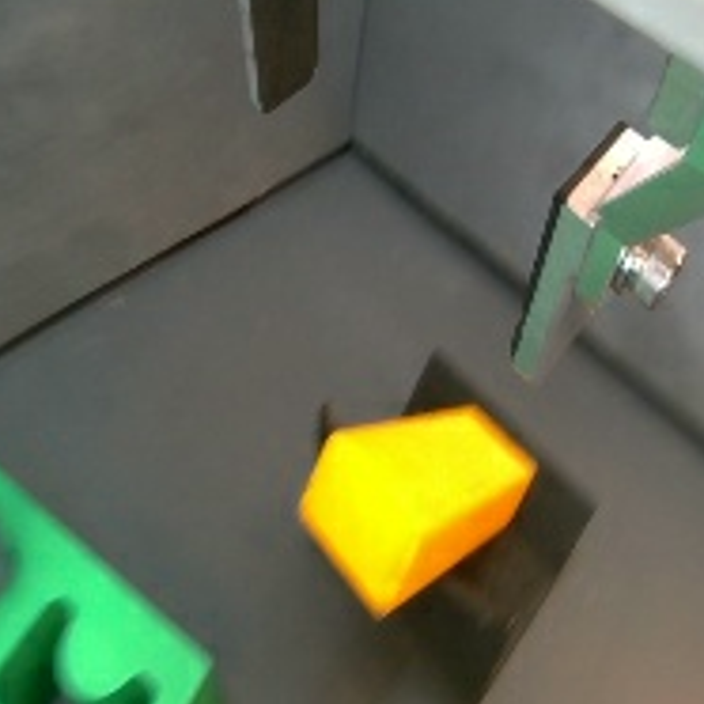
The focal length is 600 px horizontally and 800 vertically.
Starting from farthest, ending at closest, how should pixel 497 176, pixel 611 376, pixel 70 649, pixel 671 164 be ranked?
pixel 497 176 → pixel 611 376 → pixel 70 649 → pixel 671 164

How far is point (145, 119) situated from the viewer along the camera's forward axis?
0.451 meters

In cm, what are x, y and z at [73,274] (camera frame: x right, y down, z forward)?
(-19.9, -4.2, 42.4)

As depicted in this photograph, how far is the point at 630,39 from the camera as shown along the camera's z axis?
1.483 ft

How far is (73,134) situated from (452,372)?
0.976 ft

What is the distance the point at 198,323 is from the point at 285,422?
94mm

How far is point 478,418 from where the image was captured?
0.363m

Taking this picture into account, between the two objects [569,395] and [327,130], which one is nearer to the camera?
[569,395]

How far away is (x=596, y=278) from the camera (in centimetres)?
10.8

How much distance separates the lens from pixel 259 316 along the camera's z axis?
0.443 metres

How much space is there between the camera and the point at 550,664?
32.2 cm

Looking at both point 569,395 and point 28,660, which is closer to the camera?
point 28,660

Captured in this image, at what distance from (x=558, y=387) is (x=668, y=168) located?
35.2 cm

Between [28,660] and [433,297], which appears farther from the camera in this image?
[433,297]

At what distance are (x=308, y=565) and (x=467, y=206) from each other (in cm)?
27.1

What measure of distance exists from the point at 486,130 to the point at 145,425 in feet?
1.066

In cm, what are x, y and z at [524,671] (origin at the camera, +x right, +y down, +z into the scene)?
(9.2, 12.7, 31.9)

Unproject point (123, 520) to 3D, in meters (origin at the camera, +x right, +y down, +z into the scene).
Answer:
(-0.132, 0.073, 0.348)

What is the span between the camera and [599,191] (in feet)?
0.347

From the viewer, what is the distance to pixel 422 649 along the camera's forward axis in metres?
0.319

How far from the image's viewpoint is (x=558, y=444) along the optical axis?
40.0cm

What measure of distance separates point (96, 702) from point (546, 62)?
17.97 inches

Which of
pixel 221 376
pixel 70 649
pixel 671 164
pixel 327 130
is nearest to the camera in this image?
pixel 671 164
